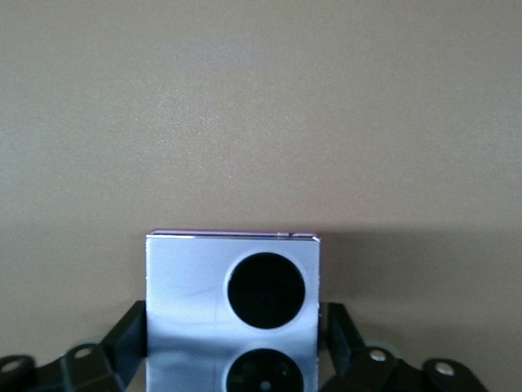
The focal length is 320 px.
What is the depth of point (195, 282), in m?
0.130
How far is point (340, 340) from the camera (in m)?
0.124
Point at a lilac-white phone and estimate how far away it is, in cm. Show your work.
Location: (232, 306)
Endpoints: (146, 311), (317, 311)
Size in pixels = 317 - 146 = 171 px
Real size: about 7.1 cm
Distance = focal length * real size / size in pixels = 320 * 7.1 / 171 = 13.3 cm
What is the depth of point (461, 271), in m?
0.143
